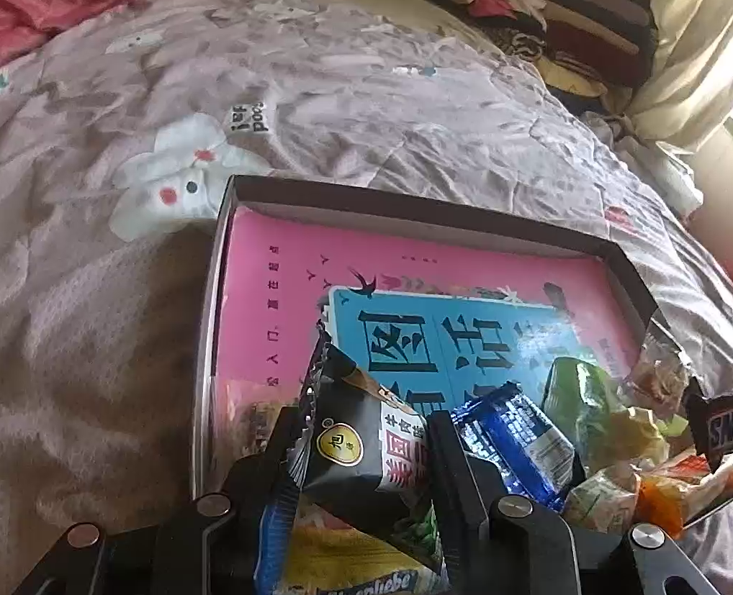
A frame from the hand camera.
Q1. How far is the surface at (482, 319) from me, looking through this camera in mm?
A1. approx. 258 millimetres

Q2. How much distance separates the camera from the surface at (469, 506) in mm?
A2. approx. 78 millimetres

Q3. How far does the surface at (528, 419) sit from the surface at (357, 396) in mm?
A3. approx. 114 millimetres

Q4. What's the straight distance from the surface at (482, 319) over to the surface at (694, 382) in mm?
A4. approx. 163 millimetres

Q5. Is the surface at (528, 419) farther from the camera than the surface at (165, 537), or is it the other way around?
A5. the surface at (528, 419)

